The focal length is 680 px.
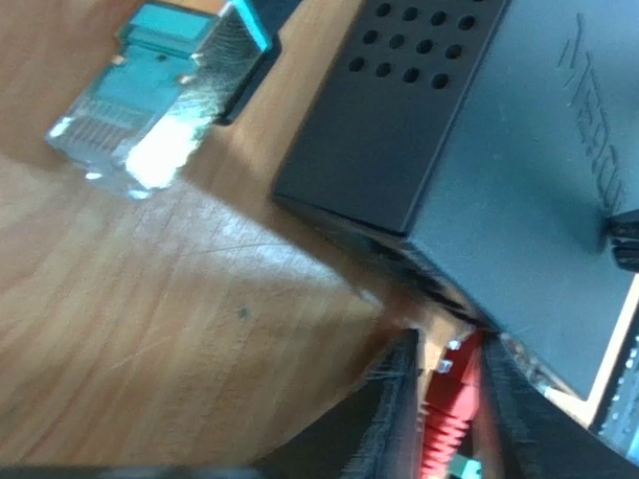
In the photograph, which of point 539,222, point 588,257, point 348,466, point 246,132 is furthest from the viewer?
point 588,257

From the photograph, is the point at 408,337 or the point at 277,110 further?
the point at 408,337

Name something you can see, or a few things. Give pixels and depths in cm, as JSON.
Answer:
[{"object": "loose teal plug", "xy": [186, 47], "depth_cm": 7.5}, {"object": "red plug", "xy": [451, 400], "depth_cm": 14.0}]

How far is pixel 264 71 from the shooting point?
3.44 inches

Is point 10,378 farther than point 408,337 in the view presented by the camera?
No

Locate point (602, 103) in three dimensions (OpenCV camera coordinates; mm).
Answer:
(62, -30, 142)

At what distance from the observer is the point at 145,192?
0.250 feet

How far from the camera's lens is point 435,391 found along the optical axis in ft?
0.465

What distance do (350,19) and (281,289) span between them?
44mm

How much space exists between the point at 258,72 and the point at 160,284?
0.031 metres

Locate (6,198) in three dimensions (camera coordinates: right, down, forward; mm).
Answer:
(-31, -4, 76)

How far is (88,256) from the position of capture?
0.085m

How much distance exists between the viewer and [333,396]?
136 mm

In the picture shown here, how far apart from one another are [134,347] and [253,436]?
0.034 metres

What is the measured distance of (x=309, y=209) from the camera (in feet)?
0.339

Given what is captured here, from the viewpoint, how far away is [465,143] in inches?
3.90

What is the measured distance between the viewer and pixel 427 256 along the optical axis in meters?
0.100

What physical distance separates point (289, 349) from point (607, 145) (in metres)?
0.090
